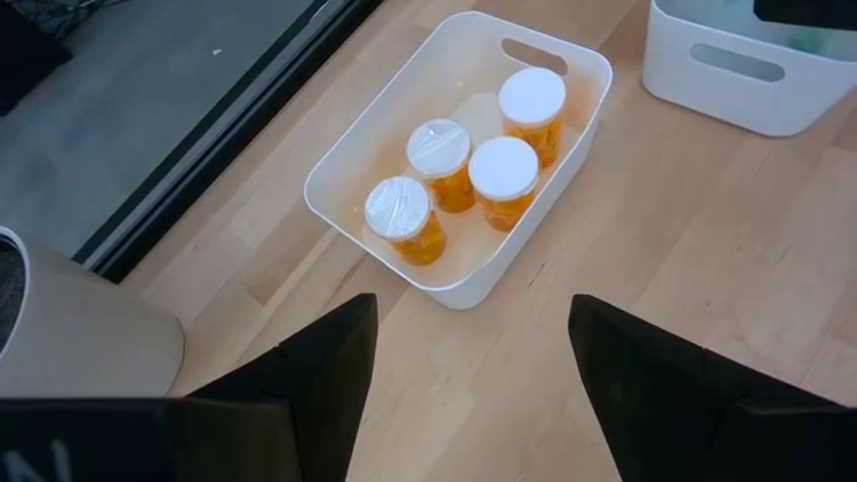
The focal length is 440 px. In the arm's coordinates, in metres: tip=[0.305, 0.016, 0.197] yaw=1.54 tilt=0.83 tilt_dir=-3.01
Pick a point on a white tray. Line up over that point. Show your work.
White tray: pixel (457, 71)
Where the gripper would land: (504, 409)
Offset right in the image ≈ -0.016 m
Offset up in the image ≈ 0.267 m
Image right, in the arm's axes = (cos(yaw), sin(yaw)) = (cos(1.54), sin(1.54)) = (0.031, 1.000)
Image up, in the arm's axes = (-sin(yaw), cos(yaw)) = (-1.000, 0.031)
Move = offset right · image right + offset up · image up = -0.016 · (0.031, 1.000) + 0.267 · (-1.000, 0.031) = (-0.267, -0.008) m
New position = tip + move = (0.305, 0.016) + (-0.267, -0.008) = (0.038, 0.008) m
Length of the move = √((-0.267)² + (-0.008)²) = 0.267 m
Already lined up (within 0.02 m)? 0.267 ≥ 0.02, so no
